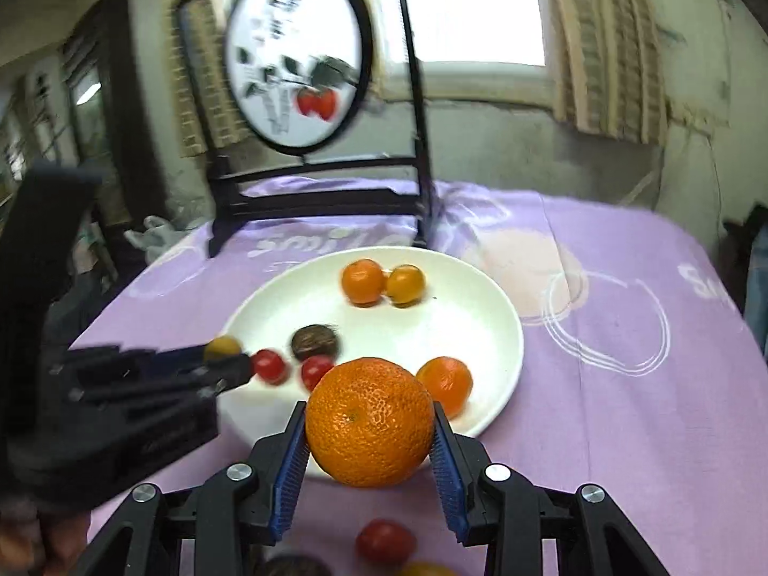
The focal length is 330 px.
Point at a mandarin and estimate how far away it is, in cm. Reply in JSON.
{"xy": [369, 414], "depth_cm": 9.6}
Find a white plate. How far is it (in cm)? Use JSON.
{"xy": [464, 318], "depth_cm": 29.5}
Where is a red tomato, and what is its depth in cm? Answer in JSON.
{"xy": [387, 543], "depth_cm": 15.4}
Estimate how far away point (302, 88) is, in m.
0.33
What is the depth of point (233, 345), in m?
0.19
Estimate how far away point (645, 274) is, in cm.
28.7
